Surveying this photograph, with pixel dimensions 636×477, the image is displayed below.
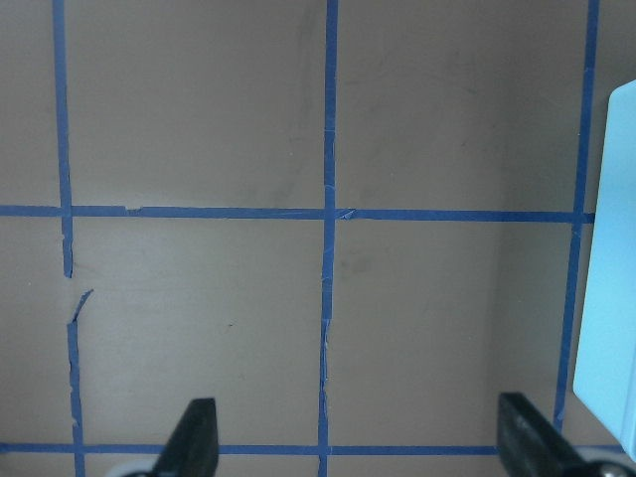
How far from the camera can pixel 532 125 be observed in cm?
42.7

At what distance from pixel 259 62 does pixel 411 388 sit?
0.344 meters

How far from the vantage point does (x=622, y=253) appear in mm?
395

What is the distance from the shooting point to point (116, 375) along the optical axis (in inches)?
17.92

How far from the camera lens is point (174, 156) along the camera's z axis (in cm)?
42.5

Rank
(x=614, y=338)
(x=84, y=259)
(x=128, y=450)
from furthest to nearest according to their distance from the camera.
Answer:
(x=128, y=450) → (x=84, y=259) → (x=614, y=338)

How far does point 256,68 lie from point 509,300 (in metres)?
0.324

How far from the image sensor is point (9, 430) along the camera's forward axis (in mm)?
462

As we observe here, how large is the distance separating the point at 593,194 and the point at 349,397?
1.004ft

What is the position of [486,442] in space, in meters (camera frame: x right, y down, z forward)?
(0.170, 0.209, 0.472)

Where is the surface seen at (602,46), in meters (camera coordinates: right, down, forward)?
(0.257, -0.175, 0.418)

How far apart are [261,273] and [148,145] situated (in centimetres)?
15.7

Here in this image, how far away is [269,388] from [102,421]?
6.74 inches

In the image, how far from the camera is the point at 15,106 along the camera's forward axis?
417 millimetres

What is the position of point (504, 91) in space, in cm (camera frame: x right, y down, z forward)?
(16.8, -13.4, 42.2)

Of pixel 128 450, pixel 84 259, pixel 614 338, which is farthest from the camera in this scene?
pixel 128 450

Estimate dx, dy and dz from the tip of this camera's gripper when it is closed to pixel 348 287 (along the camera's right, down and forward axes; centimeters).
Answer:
(1.5, -1.0, 28.6)

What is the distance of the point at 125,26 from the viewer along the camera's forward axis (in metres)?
0.408

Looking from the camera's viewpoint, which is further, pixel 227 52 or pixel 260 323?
pixel 260 323

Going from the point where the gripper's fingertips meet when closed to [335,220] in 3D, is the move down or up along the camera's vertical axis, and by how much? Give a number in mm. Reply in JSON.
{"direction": "up", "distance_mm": 75}

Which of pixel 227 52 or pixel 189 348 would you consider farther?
pixel 189 348

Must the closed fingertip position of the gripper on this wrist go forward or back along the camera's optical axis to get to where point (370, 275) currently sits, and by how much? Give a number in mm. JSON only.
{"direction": "forward", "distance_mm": 285}

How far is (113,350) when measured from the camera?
1.481ft

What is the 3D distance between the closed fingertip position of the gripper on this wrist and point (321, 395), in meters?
0.317

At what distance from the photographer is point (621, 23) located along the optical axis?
1.362ft

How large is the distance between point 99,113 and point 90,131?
1.8cm
